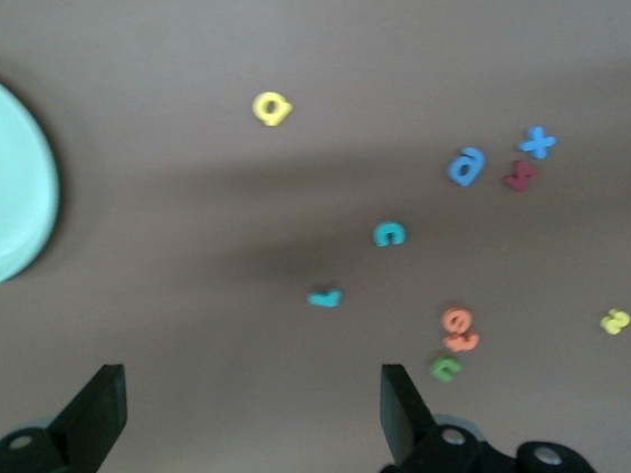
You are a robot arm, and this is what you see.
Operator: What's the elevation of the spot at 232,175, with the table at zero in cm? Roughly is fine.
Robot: 0
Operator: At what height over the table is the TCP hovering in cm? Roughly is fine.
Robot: 24
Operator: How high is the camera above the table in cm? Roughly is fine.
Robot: 38
